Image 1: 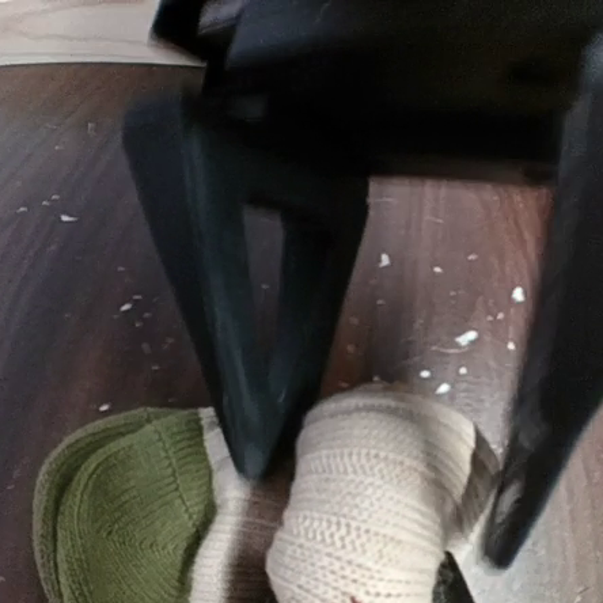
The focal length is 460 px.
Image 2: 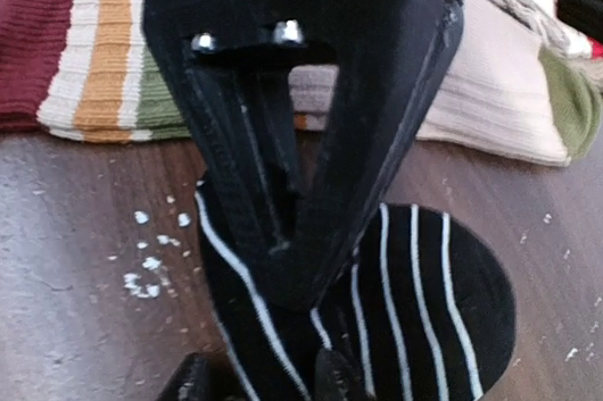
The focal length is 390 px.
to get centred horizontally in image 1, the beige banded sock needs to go left.
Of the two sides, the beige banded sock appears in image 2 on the left.
